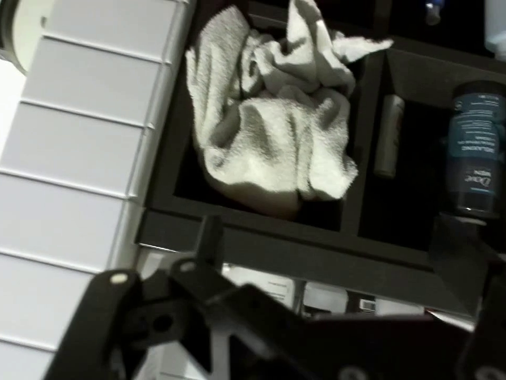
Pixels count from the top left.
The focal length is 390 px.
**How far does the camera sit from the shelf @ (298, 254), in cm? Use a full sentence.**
The shelf @ (298, 254) has a depth from the camera of 41cm.

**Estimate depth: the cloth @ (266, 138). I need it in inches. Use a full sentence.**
The camera is separated from the cloth @ (266, 138) by 16in.

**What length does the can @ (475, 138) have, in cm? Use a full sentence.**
The true length of the can @ (475, 138), not its pixel size, is 17cm.

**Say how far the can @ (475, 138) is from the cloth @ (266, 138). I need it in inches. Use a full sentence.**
In the real scene, the can @ (475, 138) and the cloth @ (266, 138) are separated by 10in, point to point.

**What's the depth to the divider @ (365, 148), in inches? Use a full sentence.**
The z-distance from the camera to the divider @ (365, 148) is 18in.

